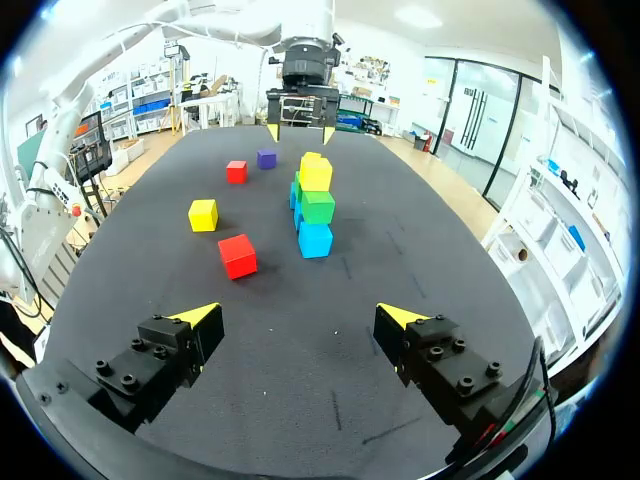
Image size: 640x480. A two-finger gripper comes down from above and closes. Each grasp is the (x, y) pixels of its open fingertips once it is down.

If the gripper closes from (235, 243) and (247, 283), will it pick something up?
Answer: Yes

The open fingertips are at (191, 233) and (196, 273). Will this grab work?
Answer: No

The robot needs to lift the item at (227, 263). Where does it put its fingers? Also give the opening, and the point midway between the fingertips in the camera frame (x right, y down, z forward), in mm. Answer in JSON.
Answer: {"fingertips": [[214, 270], [260, 254]], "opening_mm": 53, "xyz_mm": [-71, 32, 212]}

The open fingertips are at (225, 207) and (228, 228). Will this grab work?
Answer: No

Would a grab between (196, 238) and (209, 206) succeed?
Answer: Yes

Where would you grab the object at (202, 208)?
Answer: [[187, 221], [224, 220]]

